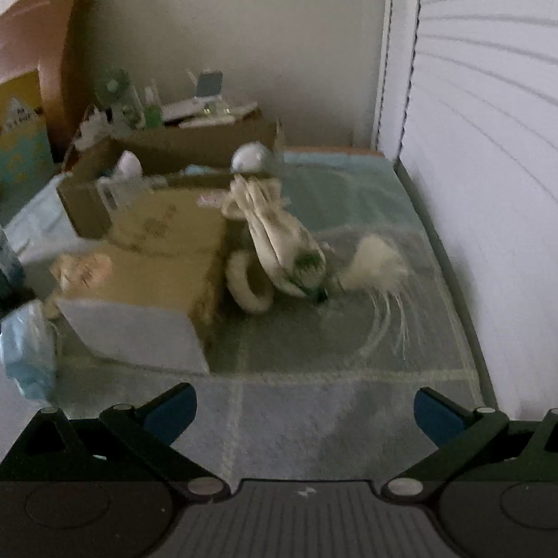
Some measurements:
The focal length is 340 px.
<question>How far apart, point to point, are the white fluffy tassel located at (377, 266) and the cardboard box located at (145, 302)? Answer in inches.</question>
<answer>5.8 inches</answer>
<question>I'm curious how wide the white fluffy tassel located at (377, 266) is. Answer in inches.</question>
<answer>1.6 inches</answer>
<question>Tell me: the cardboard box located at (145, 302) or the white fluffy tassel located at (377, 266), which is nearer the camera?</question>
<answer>the cardboard box</answer>
